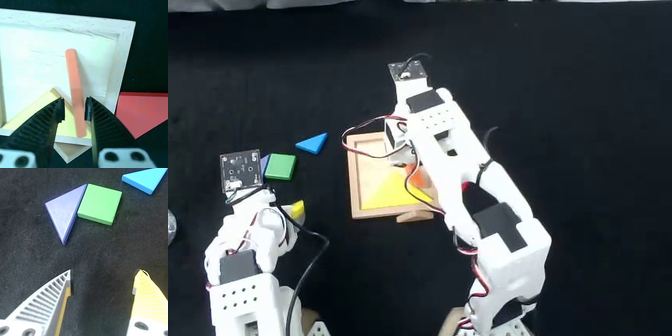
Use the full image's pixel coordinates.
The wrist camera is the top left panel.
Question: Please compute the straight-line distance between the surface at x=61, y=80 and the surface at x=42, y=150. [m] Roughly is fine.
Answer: 0.08

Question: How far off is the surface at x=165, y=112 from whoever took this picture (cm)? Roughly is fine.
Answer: 15

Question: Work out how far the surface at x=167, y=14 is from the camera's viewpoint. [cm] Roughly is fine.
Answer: 12

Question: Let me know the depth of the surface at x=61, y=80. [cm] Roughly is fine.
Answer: 15

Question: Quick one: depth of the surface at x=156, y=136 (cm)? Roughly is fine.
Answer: 17

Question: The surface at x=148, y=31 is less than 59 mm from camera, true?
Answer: No

